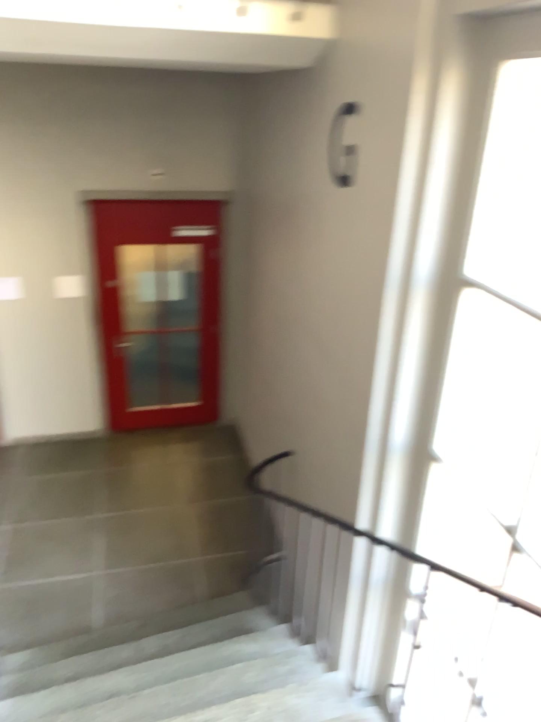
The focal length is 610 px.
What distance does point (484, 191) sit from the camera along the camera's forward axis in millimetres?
2418

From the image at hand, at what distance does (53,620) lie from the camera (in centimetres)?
404

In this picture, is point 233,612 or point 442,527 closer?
point 442,527

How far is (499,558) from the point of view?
7.64 feet

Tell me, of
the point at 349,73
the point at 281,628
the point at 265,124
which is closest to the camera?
the point at 349,73

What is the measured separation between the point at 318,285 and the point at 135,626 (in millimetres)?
2501

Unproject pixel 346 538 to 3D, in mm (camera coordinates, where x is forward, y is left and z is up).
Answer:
(3428, -423, -1013)

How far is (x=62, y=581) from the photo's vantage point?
4477 millimetres

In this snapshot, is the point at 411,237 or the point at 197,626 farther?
the point at 197,626

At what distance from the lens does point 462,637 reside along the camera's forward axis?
8.30ft

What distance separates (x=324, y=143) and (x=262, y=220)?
1.51 metres

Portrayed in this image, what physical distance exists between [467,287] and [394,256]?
337mm

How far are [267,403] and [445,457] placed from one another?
2.20m

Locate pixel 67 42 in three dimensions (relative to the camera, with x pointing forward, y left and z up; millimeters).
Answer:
(2783, 934, 1449)

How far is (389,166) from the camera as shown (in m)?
2.60

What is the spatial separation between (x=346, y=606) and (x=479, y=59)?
9.25 ft

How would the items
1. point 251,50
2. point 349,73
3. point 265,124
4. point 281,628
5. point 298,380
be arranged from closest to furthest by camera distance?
point 349,73 < point 251,50 < point 281,628 < point 298,380 < point 265,124

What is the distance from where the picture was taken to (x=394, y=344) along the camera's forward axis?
280 centimetres

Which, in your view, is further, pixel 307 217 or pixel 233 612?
pixel 233 612

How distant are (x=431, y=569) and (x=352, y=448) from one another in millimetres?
1108

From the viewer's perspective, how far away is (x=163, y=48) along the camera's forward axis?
301 cm

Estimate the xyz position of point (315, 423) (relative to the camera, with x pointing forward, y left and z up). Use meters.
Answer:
(3.81, -0.28, -0.40)

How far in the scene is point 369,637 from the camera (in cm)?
348
